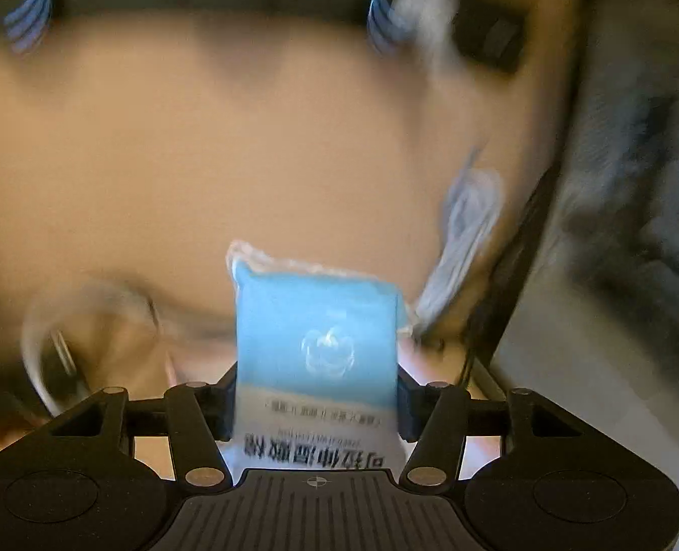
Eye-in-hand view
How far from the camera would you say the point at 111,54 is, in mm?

184 mm.

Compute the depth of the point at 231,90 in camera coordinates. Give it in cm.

23 cm.

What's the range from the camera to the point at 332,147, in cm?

27 cm.

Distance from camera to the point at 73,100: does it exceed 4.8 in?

Yes.

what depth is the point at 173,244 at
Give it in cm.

27 cm.

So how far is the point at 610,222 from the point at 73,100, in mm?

414 mm.

